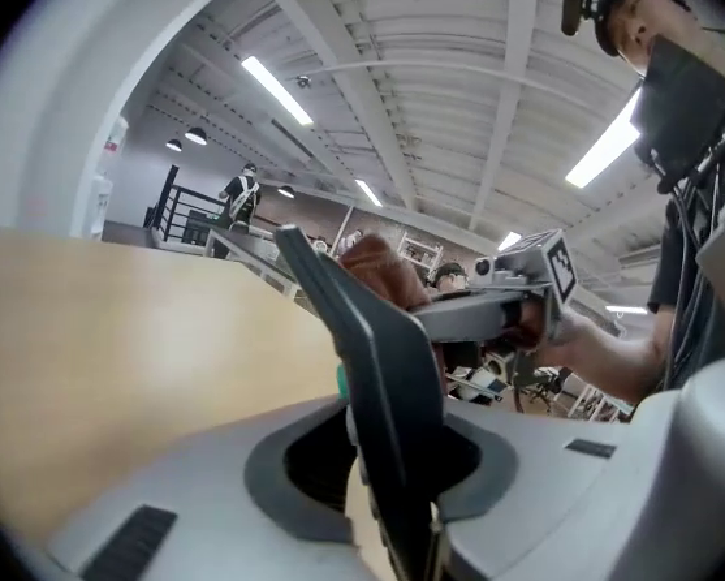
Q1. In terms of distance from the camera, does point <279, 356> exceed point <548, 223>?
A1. no

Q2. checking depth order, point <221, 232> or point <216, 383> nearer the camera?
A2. point <216, 383>

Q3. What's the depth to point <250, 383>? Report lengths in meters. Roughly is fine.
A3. ~0.27 meters

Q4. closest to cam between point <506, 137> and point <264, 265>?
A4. point <264, 265>

